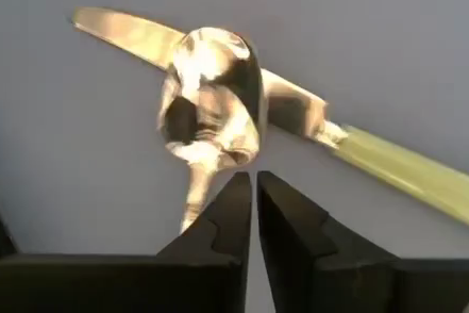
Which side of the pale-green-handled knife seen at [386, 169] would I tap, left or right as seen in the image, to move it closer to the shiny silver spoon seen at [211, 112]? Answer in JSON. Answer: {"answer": "right"}
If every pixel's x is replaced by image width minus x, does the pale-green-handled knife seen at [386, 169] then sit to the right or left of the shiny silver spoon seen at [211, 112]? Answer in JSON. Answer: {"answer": "left"}
